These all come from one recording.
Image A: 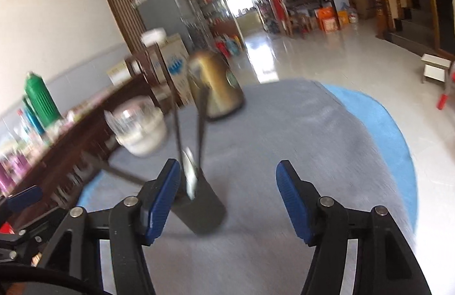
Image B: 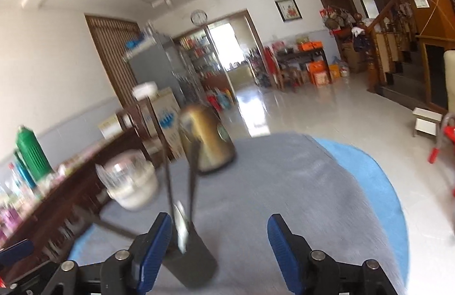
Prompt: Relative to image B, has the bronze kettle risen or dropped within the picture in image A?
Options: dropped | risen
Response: risen

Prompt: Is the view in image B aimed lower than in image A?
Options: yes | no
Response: no

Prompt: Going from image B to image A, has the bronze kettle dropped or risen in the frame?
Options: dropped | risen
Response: risen

